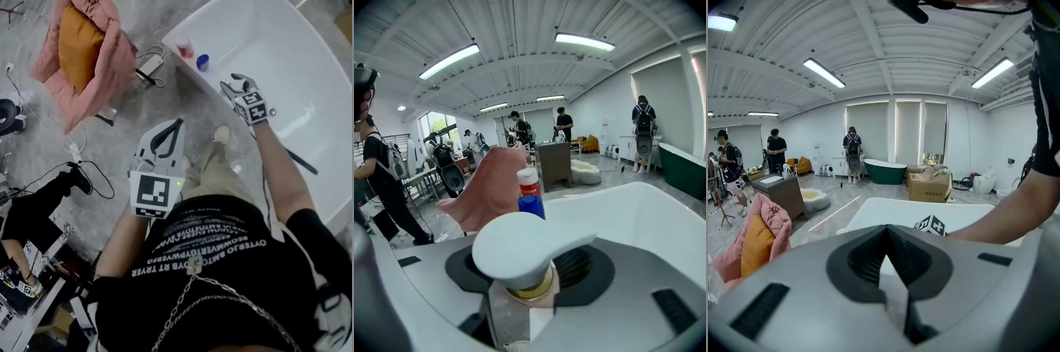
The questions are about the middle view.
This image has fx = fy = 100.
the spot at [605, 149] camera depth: 9.6 feet
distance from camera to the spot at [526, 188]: 0.9 feet
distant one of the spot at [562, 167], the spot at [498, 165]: The spot at [562, 167]
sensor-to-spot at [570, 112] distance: 14.3 feet
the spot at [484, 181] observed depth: 1.6 feet
